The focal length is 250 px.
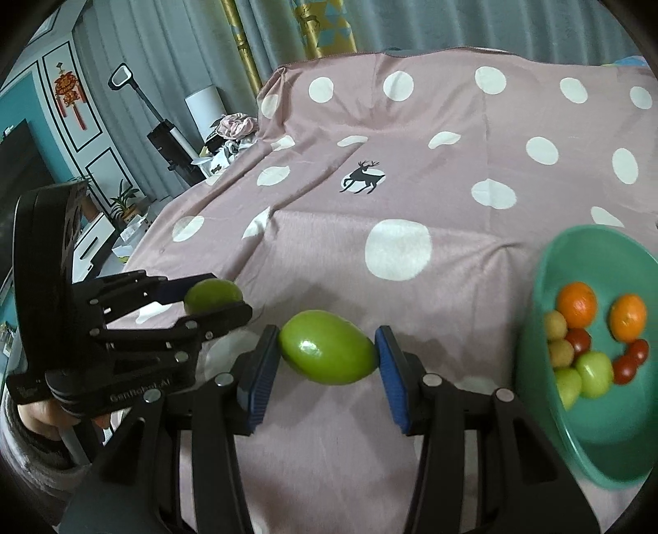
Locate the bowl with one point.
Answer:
[575, 255]

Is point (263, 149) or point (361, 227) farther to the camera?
point (263, 149)

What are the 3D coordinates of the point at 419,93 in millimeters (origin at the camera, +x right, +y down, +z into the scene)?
(183, -363, 406)

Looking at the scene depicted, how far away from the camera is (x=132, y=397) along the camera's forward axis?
75 mm

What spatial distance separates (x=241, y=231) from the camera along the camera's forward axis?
36.4cm

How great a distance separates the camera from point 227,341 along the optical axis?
23.3cm

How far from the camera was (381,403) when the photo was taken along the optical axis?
16.3 centimetres

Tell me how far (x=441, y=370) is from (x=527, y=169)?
36.1cm

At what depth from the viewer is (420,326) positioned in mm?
196

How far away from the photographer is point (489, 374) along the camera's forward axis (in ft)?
0.422

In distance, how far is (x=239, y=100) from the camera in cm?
101.0

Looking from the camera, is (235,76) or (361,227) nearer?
(361,227)

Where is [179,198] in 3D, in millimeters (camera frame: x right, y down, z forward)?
(-335, -156, 472)

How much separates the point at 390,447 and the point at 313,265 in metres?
0.197

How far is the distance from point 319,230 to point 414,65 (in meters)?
0.440

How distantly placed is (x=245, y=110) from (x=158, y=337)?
4.330 ft

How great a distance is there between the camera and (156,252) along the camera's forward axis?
386 millimetres

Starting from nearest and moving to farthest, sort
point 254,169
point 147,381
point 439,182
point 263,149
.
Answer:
point 147,381
point 439,182
point 254,169
point 263,149
